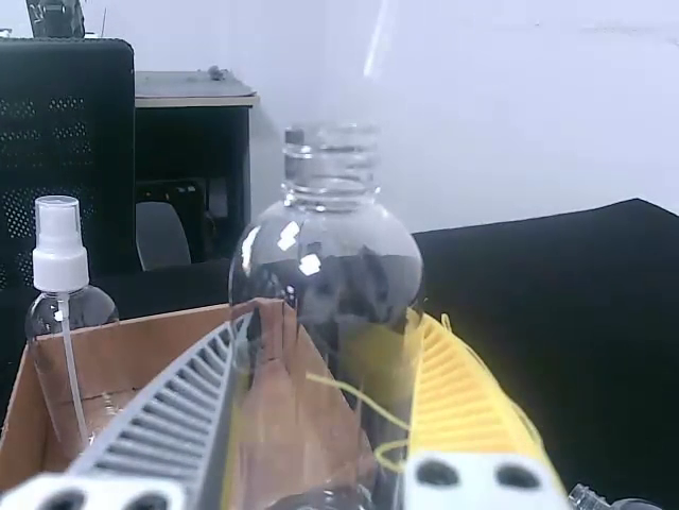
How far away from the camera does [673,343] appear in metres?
0.429

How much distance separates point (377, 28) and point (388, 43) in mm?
70

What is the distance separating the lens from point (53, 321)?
23.1 cm

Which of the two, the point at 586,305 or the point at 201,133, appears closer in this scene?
the point at 586,305

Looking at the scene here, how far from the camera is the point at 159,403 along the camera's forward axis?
9.1 centimetres

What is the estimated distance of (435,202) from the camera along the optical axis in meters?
1.193

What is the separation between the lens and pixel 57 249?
21.9 centimetres

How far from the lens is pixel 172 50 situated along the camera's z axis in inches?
63.49

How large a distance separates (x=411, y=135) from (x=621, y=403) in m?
0.991

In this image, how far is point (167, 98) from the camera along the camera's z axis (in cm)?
147.2

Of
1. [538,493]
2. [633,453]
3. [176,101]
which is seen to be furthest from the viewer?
[176,101]

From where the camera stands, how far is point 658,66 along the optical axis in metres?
0.717

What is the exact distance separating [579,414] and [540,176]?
2.172 feet

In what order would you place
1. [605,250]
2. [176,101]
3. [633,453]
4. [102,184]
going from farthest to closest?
[176,101]
[605,250]
[102,184]
[633,453]

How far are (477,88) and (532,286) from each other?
25.46 inches

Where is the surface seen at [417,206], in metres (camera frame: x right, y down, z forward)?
(0.239, -0.112, 1.264)

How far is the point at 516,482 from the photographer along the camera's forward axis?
0.074m

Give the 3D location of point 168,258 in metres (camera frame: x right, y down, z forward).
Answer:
(-0.240, 0.014, 0.731)

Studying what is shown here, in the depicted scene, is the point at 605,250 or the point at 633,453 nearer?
the point at 633,453

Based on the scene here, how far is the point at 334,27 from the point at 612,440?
1.461 m

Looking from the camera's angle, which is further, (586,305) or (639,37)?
(639,37)

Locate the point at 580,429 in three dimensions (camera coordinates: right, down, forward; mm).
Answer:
(172, 122, 327)

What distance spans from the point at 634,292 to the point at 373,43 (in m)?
1.050
